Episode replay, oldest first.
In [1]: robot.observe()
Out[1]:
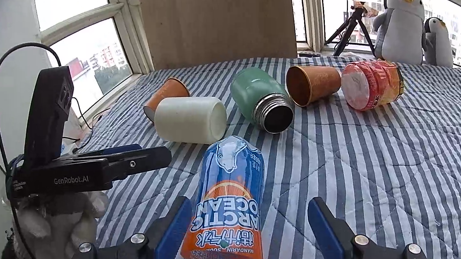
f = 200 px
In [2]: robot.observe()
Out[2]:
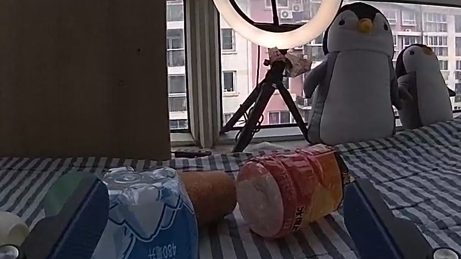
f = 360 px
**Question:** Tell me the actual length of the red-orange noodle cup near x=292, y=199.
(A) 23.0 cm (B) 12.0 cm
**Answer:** B

